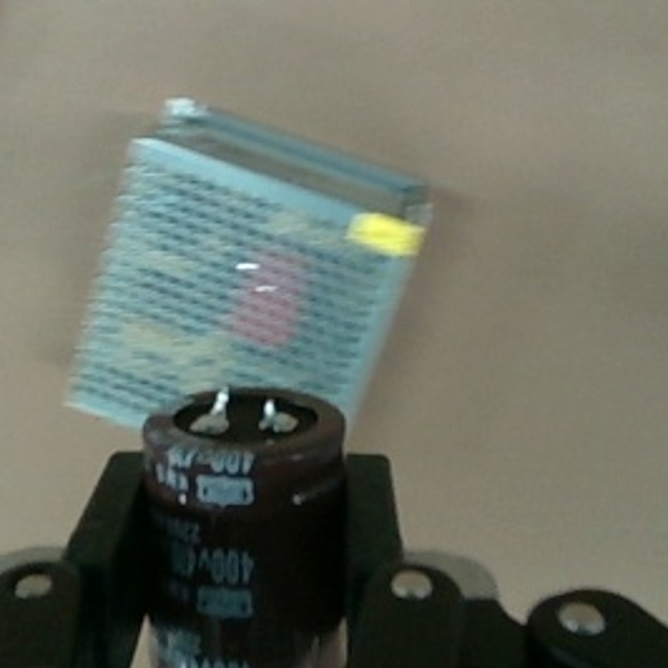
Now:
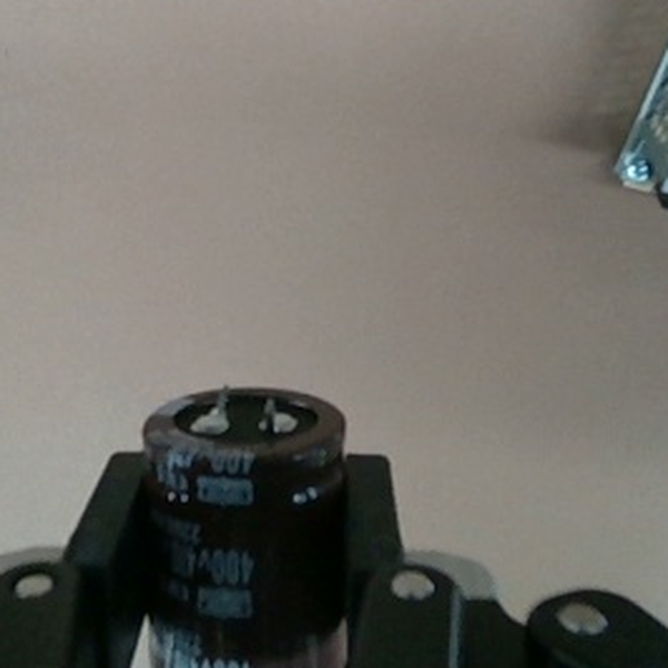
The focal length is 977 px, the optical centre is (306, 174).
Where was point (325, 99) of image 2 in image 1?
out of view
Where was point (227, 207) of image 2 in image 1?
out of view
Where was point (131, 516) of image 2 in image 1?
on the gripper
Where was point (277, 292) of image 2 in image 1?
out of view
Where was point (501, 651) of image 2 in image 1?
on the gripper
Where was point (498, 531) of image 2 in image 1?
out of view
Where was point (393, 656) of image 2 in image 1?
on the gripper
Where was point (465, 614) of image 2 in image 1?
on the gripper
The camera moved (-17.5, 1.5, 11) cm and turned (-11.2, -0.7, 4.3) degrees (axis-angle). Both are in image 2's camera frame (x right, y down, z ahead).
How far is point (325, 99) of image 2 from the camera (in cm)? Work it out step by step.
Match in image 1: out of view, so can't triangulate
Estimated depth ≈ 30.4 cm
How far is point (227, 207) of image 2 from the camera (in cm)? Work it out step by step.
Match in image 1: out of view, so can't triangulate
Estimated depth ≈ 32.6 cm
